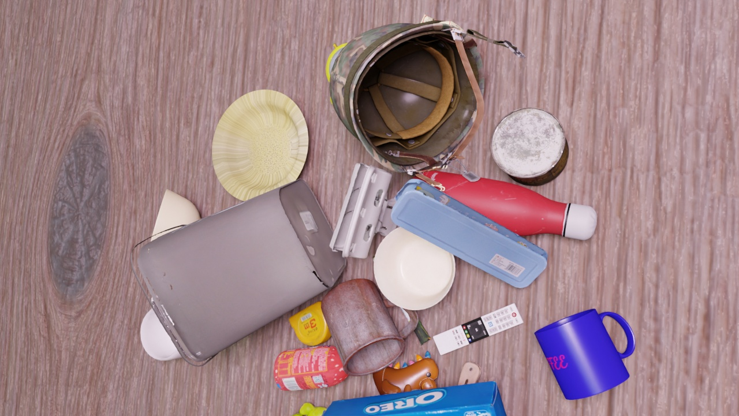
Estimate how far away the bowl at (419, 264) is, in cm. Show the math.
Edges: (375, 254), (449, 291)
Real span ≈ 11.6 cm
Apparent span = √((449 - 375)² + (291 - 254)²) = 83 px
Focal length ≈ 530 px
Distance from the camera = focal length × real span / apparent span = 530 × 11.6 / 83 = 74.1 cm
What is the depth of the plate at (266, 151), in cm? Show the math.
Edges: (253, 90), (253, 198)
Real span ≈ 17.7 cm
Apparent span = 198 - 90 = 108 px
Distance from the camera = focal length × real span / apparent span = 530 × 17.7 / 108 = 86.9 cm
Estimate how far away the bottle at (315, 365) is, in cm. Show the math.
Edges: (273, 372), (342, 364)
Real span ≈ 10.4 cm
Apparent span = √((342 - 273)² + (372 - 364)²) = 69 px
Distance from the camera = focal length × real span / apparent span = 530 × 10.4 / 69 = 79.9 cm
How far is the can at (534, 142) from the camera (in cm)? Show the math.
Edges: (490, 146), (568, 147)
Real span ≈ 10.1 cm
Apparent span = √((568 - 490)² + (147 - 146)²) = 78 px
Distance from the camera = focal length × real span / apparent span = 530 × 10.1 / 78 = 68.6 cm
